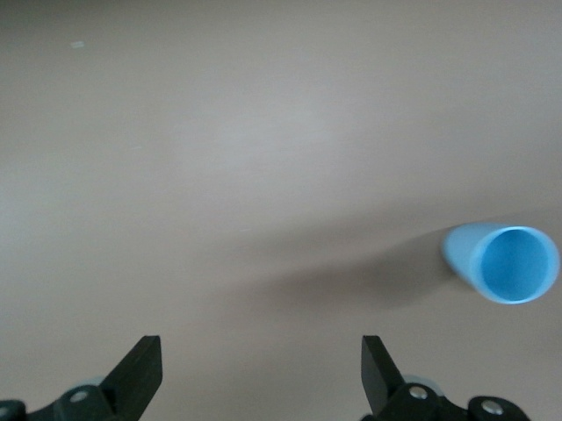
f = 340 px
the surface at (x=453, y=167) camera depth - 414 mm.
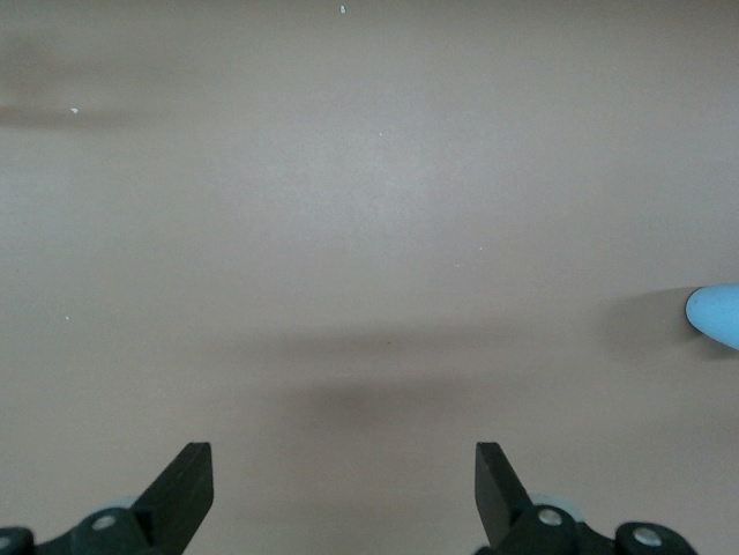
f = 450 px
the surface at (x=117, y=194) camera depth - 522 mm.
